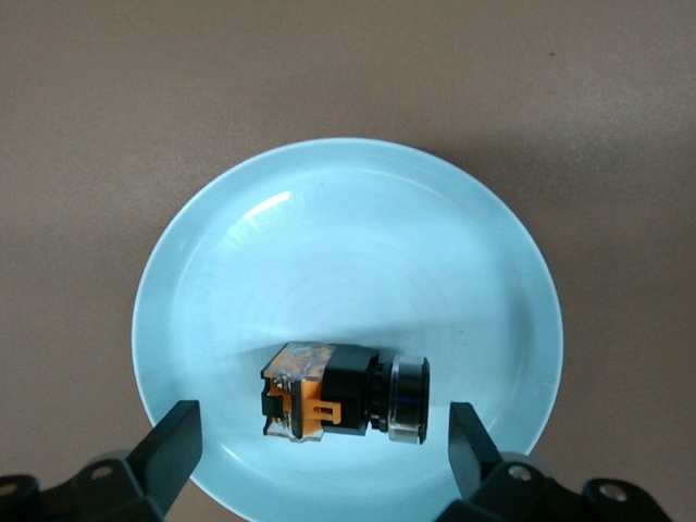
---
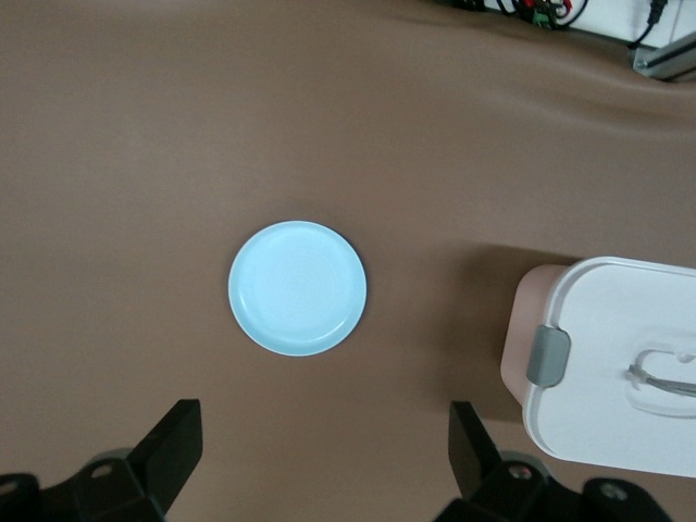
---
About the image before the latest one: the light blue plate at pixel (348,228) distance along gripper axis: 3cm.
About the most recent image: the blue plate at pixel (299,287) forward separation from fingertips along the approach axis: 42cm.
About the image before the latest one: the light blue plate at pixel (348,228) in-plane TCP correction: Right: 1cm, up: 8cm.
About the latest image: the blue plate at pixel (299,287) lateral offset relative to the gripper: Left: 6cm.
